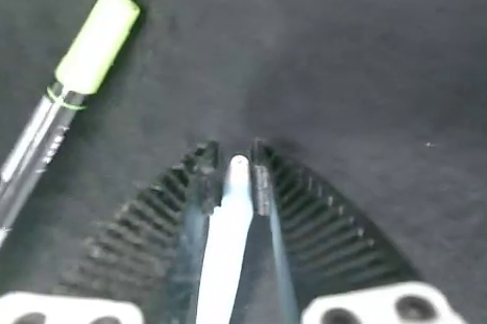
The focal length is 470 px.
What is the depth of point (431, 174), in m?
0.140
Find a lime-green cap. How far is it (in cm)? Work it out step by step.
Position in the image: (81, 70)
Edge pixels: (79, 32), (116, 53)
Size in pixels = √((116 − 79)² + (53 − 32)²) = 43 px
Actual size ≈ 1.0 cm
Distance = focal length × actual size / size in pixels = 470 × 1.0 / 43 = 10.9 cm
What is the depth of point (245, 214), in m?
0.129
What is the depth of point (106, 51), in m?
0.120
